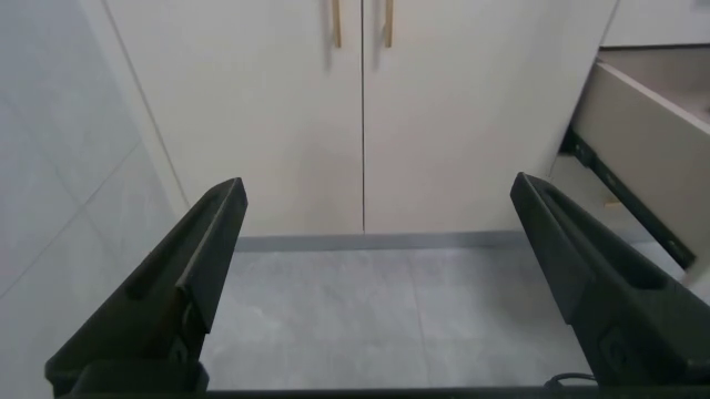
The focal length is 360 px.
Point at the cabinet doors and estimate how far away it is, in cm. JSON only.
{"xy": [444, 100], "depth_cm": 67.4}
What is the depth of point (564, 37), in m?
0.602
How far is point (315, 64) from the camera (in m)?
0.628
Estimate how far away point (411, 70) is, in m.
0.636
